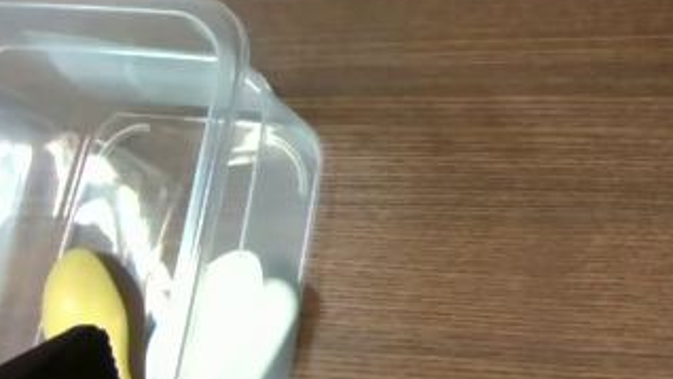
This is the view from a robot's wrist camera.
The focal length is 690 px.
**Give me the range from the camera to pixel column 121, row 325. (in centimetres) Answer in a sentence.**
I'd estimate 28.6 cm.

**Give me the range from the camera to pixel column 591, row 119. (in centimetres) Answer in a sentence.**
I'd estimate 25.0 cm.

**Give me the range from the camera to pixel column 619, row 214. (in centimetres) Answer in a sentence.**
I'd estimate 24.1 cm.

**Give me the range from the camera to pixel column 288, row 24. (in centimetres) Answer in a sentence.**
I'd estimate 30.1 cm.

